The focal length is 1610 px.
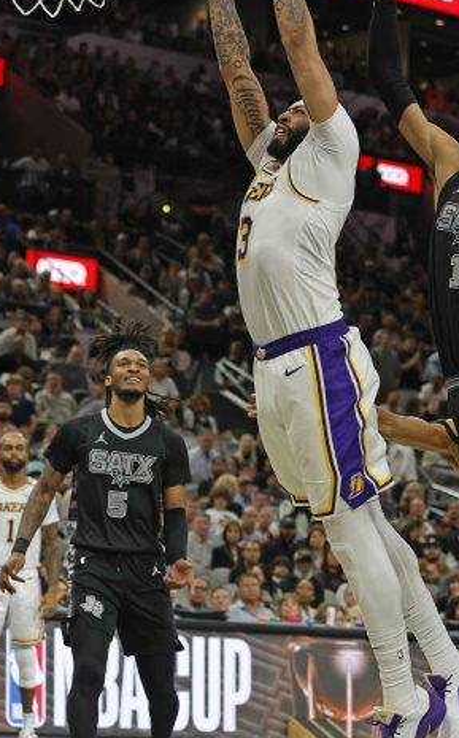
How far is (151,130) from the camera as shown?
1237 inches

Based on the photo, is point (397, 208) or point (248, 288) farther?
point (397, 208)

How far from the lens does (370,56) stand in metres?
6.68

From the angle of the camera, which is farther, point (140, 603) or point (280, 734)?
point (280, 734)

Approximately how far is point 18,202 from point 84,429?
19.1 meters

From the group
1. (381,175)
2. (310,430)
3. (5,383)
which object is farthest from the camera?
(381,175)

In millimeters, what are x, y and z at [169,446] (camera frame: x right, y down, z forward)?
(-326, 421, 8705)

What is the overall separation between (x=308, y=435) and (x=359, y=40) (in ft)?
109

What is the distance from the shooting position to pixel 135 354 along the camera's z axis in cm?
863

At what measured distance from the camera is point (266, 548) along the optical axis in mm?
17556

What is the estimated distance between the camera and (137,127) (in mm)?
31354

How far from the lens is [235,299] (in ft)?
86.9

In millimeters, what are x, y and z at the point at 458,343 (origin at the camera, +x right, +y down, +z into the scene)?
(891, -99, 6236)

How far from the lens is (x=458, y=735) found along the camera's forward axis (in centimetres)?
629

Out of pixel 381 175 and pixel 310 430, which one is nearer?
pixel 310 430

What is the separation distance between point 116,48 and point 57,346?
44.0 ft

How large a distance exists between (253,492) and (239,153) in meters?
14.9

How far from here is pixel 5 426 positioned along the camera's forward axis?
17416 mm

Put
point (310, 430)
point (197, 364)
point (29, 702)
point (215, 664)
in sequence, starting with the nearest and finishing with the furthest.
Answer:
1. point (310, 430)
2. point (29, 702)
3. point (215, 664)
4. point (197, 364)

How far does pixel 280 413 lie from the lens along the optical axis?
20.9ft

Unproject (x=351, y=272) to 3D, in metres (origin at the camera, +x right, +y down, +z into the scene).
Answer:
(2.36, -1.87, 30.99)

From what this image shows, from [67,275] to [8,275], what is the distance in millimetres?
2782

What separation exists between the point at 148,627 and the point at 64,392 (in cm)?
1099
